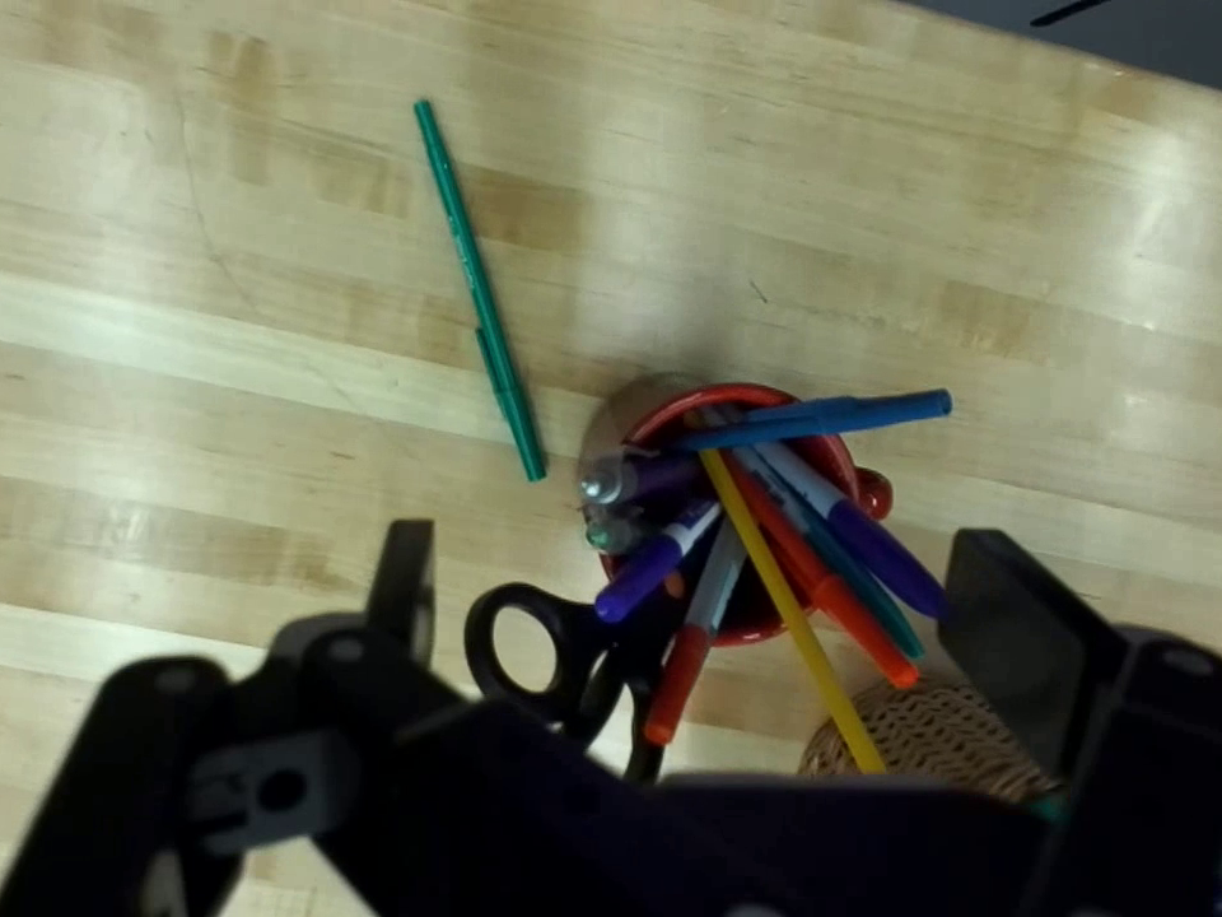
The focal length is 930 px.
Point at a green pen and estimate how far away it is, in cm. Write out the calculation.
Location: (477, 280)
Endpoints: (417, 102), (539, 480)
Apparent span = sqrt((539 - 417)^2 + (480 - 102)^2) = 397 px
True span ≈ 15.4 cm
Depth = focal length * true span / apparent span = 930 * 15.4 / 397 = 36.1 cm
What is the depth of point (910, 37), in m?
0.372
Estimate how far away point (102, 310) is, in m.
0.360
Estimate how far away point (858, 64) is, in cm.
37.2
